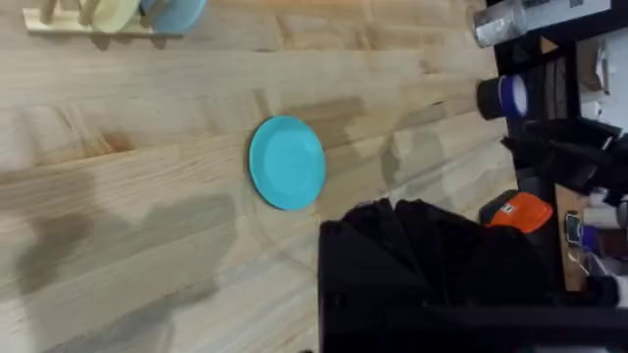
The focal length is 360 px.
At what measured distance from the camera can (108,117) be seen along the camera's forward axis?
31.2 centimetres

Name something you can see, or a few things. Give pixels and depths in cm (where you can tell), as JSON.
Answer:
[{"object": "rack", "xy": [59, 20], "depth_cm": 29.0}, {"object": "pale plate", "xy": [116, 12]}, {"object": "bluish plate", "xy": [176, 12]}]

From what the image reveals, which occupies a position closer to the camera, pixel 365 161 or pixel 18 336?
pixel 18 336

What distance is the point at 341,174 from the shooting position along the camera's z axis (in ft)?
1.65

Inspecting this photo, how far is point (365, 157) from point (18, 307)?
0.43 meters

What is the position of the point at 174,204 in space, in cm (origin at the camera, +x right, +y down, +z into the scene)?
(-13.1, 2.3, 34.3)

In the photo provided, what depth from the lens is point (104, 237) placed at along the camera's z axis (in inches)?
11.89

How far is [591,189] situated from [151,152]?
541mm

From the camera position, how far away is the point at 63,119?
29.0 centimetres

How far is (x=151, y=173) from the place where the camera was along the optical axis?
0.33 m

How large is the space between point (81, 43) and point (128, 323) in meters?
0.24

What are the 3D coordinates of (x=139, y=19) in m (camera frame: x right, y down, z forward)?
(-0.155, -0.146, 0.323)

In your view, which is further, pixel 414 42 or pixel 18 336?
pixel 414 42

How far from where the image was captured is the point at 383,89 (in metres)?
0.58

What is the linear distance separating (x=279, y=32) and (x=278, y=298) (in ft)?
1.06

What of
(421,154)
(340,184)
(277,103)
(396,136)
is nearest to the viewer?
(277,103)

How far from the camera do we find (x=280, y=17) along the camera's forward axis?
1.480 feet

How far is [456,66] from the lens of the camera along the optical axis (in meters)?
0.76
